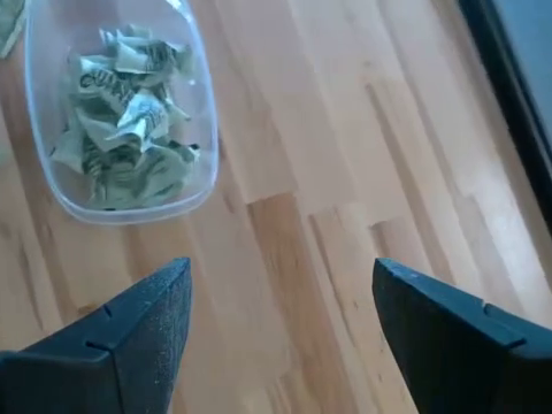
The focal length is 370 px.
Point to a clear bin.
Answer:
(121, 115)

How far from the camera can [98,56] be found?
8.75 inches

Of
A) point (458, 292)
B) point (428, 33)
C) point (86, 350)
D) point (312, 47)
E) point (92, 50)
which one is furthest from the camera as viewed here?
point (428, 33)

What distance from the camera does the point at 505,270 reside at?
1.103ft

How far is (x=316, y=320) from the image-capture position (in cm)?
26.7

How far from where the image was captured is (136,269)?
230mm

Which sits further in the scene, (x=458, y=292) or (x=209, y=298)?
(x=209, y=298)

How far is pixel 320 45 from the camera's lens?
31.1 centimetres

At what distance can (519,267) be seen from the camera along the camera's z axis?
34.2cm

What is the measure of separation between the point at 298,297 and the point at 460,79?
0.259 m

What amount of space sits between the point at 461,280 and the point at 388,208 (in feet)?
0.289

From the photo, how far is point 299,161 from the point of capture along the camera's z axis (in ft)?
0.934

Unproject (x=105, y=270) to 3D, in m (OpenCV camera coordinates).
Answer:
(-0.106, 0.040, 0.224)

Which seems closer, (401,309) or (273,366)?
(401,309)

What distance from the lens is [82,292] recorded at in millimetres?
217

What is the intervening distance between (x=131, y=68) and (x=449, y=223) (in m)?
0.274

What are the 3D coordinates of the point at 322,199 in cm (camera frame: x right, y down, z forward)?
(3.5, -0.6, 28.6)

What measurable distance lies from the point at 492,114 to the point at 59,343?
15.96 inches
